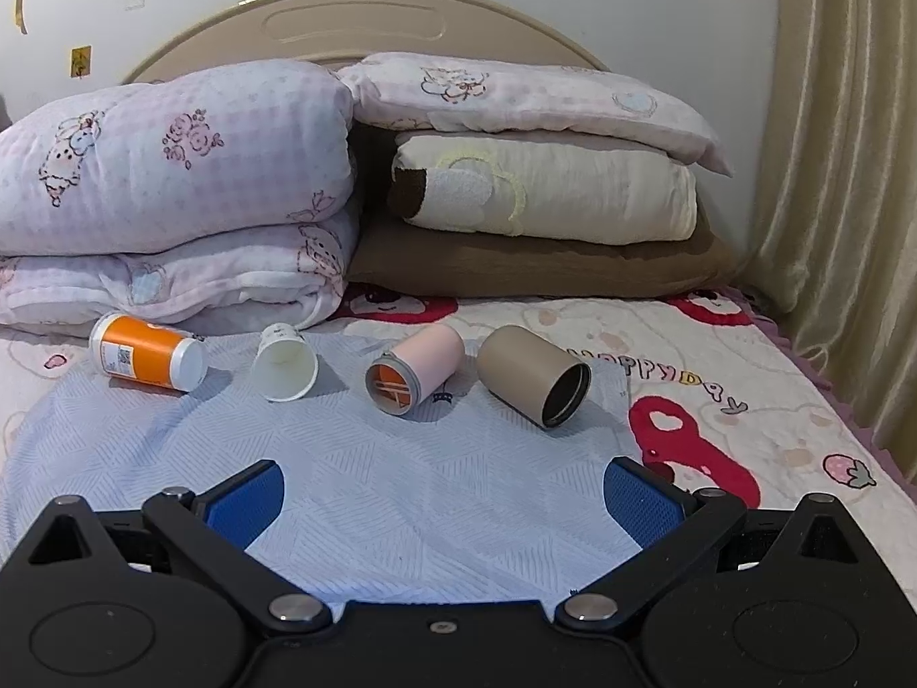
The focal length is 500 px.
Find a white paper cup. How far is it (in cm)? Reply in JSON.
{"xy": [284, 370], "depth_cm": 49.5}
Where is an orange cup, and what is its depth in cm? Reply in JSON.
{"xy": [148, 360], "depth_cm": 47.1}
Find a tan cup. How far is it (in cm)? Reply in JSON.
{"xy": [532, 375], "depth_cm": 46.1}
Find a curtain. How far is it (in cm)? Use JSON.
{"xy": [857, 187], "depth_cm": 72.5}
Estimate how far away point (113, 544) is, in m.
0.07
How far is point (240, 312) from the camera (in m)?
0.62
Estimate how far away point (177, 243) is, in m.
0.59
